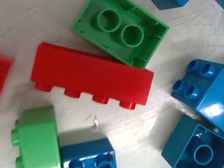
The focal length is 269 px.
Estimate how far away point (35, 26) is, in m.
0.164
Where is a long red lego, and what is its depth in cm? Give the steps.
Pixel: (91, 76)
Edges: (34, 65), (149, 90)
Apparent span = √((149 − 34)² + (90 − 65)²) = 118 px
Actual span ≈ 6.3 cm
Distance = focal length × actual span / apparent span = 269 × 6.3 / 118 = 14.4 cm
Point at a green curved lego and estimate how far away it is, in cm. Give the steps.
Pixel: (41, 158)
Edges: (17, 165), (60, 159)
Apparent span = √((60 − 17)² + (165 − 159)²) = 43 px
Actual span ≈ 2.4 cm
Distance = focal length × actual span / apparent span = 269 × 2.4 / 43 = 15.0 cm
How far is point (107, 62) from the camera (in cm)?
14.1
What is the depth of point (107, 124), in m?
0.177
